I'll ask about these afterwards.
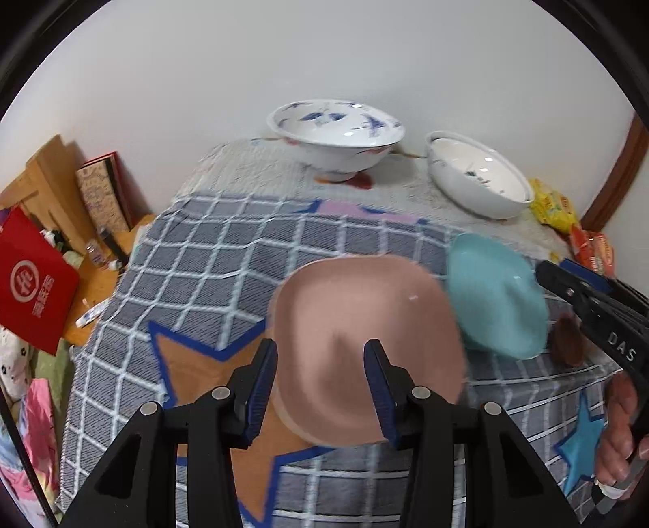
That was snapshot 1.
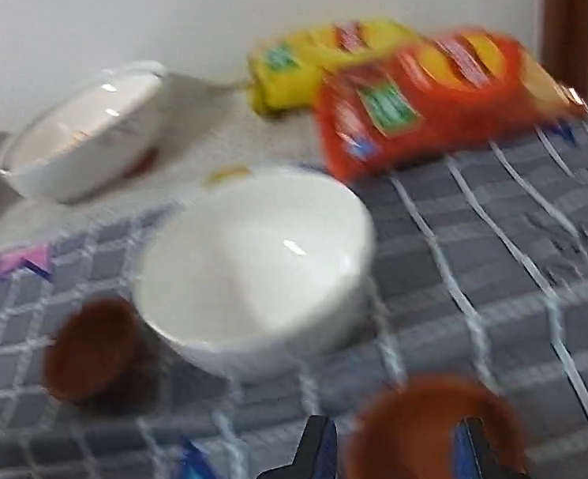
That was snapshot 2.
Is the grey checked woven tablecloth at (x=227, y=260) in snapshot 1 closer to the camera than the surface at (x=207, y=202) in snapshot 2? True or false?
True.
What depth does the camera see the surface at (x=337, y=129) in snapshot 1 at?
35.1 cm.
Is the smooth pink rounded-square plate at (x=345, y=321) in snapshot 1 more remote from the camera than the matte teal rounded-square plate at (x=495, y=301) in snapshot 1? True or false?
False.
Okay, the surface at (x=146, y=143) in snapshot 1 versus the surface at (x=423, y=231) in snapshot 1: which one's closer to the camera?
The surface at (x=423, y=231) in snapshot 1.
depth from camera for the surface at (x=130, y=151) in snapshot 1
38.2 cm.
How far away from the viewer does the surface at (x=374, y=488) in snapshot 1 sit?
13.4 cm.
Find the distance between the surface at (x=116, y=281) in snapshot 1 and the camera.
40.9 cm.
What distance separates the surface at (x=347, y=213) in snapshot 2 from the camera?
24.7 cm.
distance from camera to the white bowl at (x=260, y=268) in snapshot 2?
27.8 cm.
